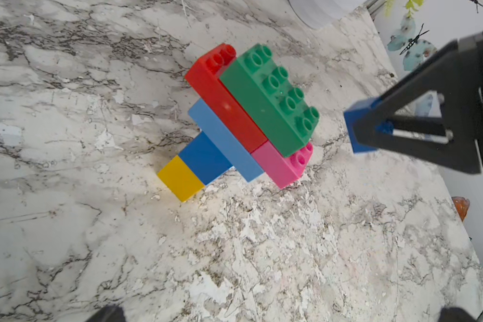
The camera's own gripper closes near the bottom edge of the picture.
forward fingertip travel left to the red block at (202,77)	131 mm
the green brick at (254,79) lateral side vs the fingertips	Left
lateral correction for the light blue block at (202,115)	Left
the light blue block at (202,115) forward offset from the gripper tips along the gripper's axis	135 mm
remaining stroke from fingertips to the green brick at (254,79)	121 mm
